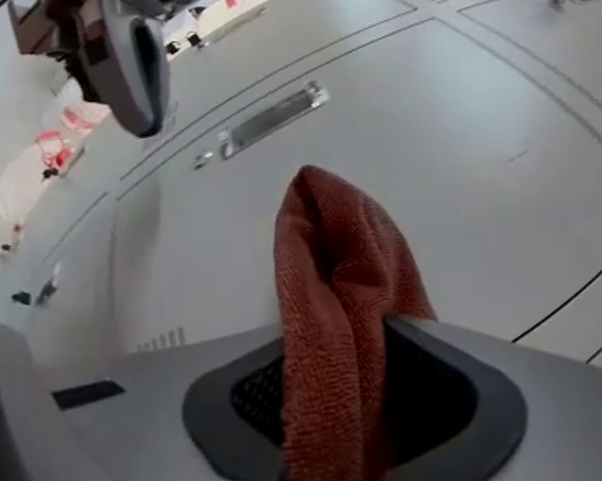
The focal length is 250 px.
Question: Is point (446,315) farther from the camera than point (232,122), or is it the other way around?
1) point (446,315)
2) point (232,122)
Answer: 2) point (232,122)

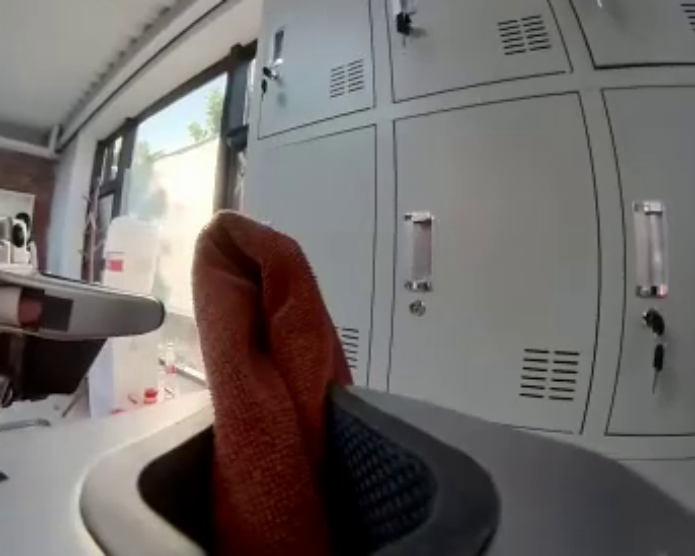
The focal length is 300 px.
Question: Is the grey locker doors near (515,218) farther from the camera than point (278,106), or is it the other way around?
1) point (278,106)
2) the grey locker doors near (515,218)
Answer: 1) point (278,106)

